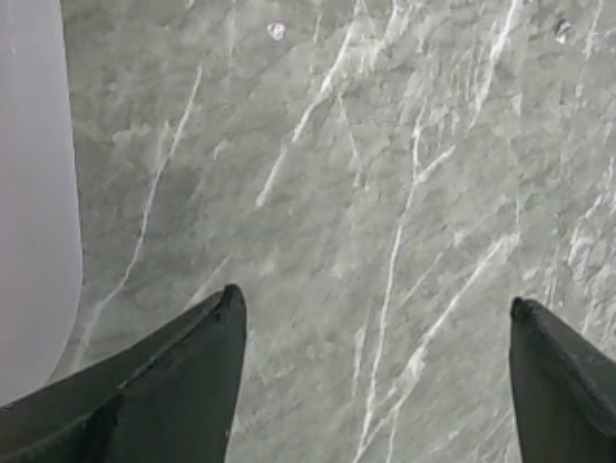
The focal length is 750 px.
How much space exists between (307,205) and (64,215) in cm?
17.2

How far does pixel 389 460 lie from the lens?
0.379 m

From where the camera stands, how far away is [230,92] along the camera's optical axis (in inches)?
10.92

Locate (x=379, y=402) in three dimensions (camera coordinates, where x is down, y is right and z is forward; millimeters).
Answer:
(83, 36, 364)

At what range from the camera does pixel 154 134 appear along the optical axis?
264mm

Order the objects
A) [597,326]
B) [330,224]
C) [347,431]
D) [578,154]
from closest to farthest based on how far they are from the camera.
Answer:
[330,224] < [347,431] < [578,154] < [597,326]

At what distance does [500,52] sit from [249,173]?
14.8cm

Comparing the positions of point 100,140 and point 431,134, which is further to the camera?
point 431,134

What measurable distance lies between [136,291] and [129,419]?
18.6 centimetres

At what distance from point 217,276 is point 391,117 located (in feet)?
0.335

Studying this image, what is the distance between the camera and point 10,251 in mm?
143

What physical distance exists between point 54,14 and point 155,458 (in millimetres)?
78

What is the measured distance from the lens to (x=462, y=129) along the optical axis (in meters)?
0.353

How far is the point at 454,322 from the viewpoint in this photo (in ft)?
1.260

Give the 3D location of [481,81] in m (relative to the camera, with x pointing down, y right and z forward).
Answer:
(-0.072, 0.084, 0.353)

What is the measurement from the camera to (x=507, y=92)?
366 millimetres

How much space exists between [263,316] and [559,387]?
21.8 cm

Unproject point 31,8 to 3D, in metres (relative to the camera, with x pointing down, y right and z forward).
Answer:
(-0.038, -0.046, 0.132)

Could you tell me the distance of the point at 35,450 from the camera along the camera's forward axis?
0.076 meters

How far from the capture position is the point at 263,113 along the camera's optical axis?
0.943ft

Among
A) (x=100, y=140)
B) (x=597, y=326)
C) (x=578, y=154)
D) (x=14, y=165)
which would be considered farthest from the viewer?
(x=597, y=326)

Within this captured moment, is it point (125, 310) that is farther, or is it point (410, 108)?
point (410, 108)

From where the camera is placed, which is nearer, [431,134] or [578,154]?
[431,134]
